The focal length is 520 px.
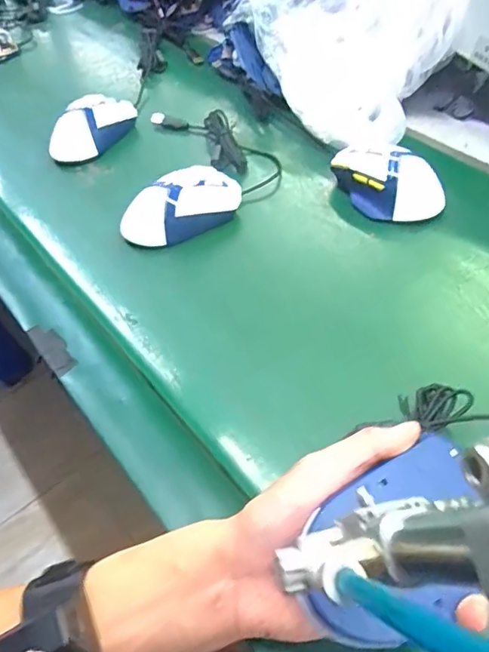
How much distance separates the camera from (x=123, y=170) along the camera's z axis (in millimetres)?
635

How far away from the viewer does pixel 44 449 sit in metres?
1.287

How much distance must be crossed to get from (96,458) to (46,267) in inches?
33.16

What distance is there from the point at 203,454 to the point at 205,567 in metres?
0.117

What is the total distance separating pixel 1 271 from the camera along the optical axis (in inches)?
20.48

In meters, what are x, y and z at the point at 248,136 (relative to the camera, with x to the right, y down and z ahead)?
(0.005, -0.240, 0.655)

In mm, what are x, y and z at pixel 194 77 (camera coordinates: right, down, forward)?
(-72, -355, 737)

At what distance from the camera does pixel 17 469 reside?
128.2 cm

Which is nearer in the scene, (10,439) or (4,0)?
(4,0)

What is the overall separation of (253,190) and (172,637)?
431mm

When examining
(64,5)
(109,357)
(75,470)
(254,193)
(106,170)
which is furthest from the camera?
(75,470)

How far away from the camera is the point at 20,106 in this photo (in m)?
0.913

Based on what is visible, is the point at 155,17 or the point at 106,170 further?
the point at 155,17

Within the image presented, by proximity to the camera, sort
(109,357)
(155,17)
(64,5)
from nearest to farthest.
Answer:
(109,357), (155,17), (64,5)

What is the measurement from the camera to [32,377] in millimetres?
1423

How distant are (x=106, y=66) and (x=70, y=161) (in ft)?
0.926

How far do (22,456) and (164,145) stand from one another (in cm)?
95.3

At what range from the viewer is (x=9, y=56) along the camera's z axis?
896 millimetres

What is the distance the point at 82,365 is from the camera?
1.383 feet

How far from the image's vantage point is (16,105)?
916 millimetres

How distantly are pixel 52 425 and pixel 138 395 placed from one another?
102.3 cm

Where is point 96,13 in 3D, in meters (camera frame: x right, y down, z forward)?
(-0.292, -0.614, 1.017)

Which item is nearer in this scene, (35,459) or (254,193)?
(254,193)
